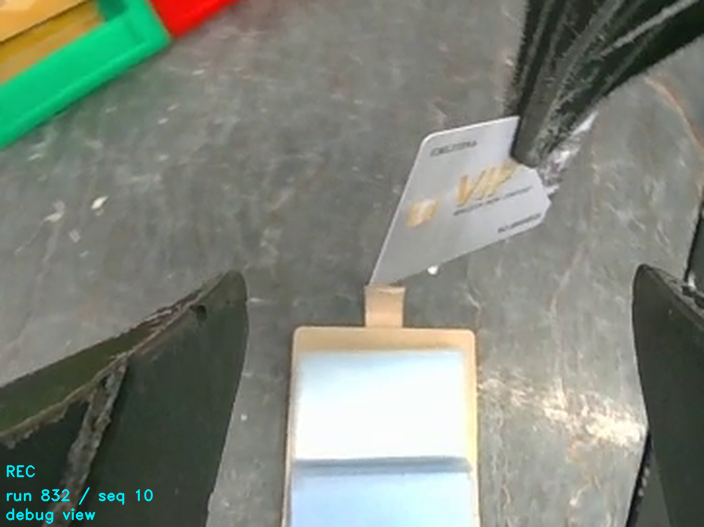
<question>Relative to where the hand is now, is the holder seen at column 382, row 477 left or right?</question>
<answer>left</answer>
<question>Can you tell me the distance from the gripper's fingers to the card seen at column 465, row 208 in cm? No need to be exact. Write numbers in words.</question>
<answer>eight centimetres</answer>
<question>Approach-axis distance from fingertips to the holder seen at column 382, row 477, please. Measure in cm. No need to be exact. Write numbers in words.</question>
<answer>six centimetres</answer>
